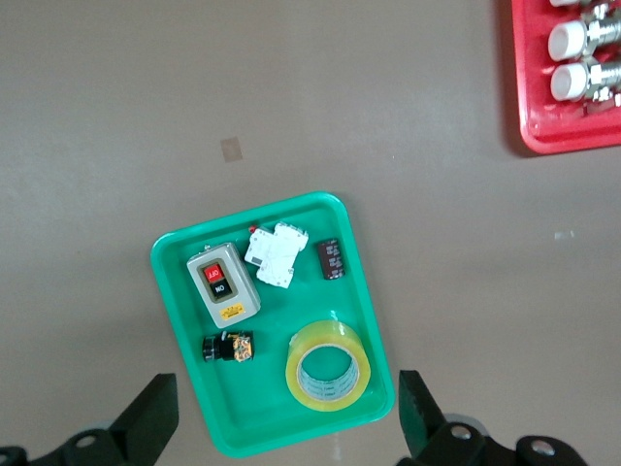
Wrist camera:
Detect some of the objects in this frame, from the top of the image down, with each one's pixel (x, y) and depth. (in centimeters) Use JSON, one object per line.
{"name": "metal fitting with white cap", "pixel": [573, 39], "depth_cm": 45.1}
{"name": "metal fitting with white cap", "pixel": [589, 79], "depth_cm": 45.4}
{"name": "red plastic tray", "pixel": [547, 125], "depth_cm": 49.8}
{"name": "white circuit breaker", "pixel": [275, 253], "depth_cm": 48.0}
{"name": "black cylindrical capacitor", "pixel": [330, 257], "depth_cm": 49.1}
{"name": "yellow tape roll", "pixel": [338, 394], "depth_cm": 51.0}
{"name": "green plastic tray", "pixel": [247, 409], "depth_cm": 54.8}

